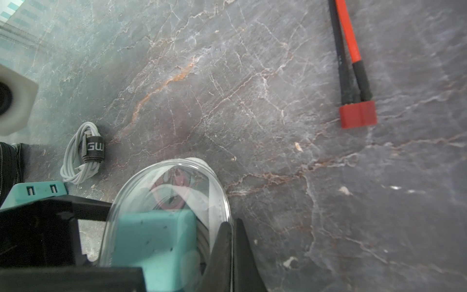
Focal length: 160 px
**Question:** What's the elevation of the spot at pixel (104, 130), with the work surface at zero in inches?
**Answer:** About 0.0 inches

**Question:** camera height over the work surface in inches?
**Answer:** About 4.0 inches

